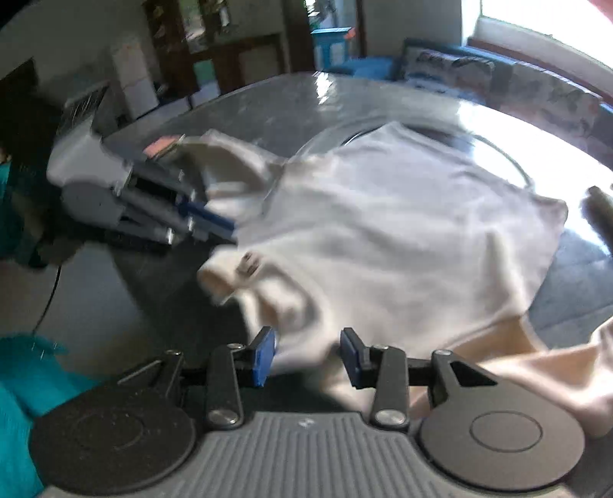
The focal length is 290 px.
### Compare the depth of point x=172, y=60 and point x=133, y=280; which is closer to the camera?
point x=133, y=280

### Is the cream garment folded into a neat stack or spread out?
It is spread out, with some creases and bunched fabric.

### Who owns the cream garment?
The photo can't tell me who owns it.

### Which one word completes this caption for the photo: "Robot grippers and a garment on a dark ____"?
Table

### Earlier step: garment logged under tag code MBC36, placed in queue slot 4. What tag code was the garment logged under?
MBC36

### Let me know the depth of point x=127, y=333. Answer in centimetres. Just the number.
19.7

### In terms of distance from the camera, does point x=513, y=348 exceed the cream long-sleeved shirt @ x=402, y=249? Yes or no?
No.

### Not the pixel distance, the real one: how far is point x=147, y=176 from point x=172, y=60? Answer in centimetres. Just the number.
455.4

